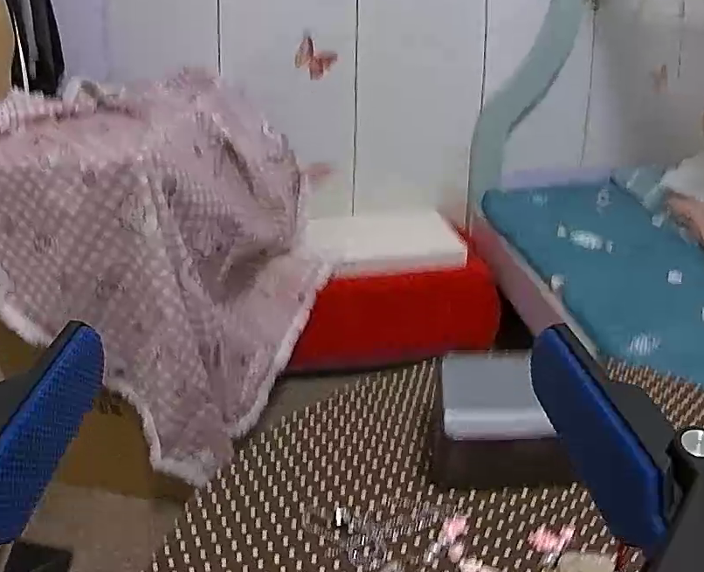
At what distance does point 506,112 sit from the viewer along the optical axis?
1568mm

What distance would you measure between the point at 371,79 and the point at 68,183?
996 millimetres

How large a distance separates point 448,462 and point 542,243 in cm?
113.1

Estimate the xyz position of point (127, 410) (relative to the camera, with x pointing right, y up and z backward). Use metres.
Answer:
(-0.452, -0.274, -1.020)

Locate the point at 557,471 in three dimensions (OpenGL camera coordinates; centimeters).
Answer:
(16.0, -15.1, -38.4)

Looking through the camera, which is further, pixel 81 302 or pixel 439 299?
pixel 439 299

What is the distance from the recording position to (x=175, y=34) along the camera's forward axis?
133.5cm

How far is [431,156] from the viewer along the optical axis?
1.632 meters

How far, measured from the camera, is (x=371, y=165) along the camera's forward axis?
5.318 ft

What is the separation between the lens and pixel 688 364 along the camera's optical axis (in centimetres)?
92.1

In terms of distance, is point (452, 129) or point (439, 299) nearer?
point (439, 299)

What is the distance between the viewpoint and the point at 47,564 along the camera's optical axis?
3.100 feet

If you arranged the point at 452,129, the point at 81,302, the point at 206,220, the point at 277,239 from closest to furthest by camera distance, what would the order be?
1. the point at 81,302
2. the point at 206,220
3. the point at 277,239
4. the point at 452,129

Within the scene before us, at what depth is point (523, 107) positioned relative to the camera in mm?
1568

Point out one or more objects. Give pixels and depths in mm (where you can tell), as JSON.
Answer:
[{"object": "chain", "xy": [387, 533]}, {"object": "box", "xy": [492, 431], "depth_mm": 371}]

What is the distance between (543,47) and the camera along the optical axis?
4.856 feet

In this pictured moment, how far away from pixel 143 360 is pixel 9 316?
268mm

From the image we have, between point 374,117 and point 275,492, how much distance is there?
1.329m
